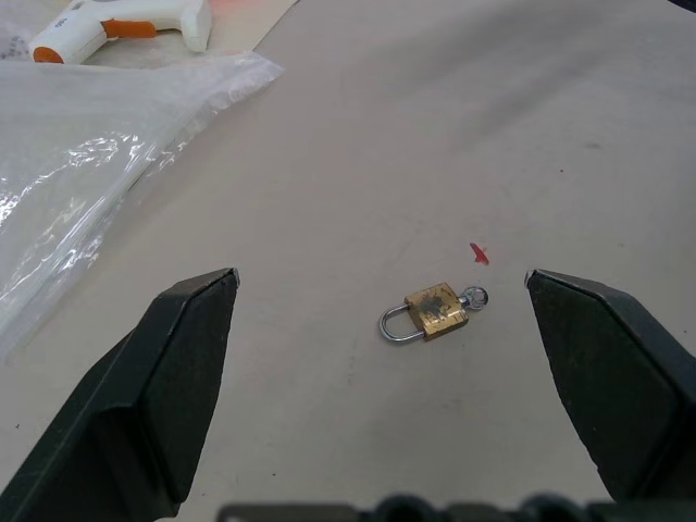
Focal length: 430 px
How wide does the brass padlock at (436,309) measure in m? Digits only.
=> 0.024
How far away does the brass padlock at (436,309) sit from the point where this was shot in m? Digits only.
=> 0.201
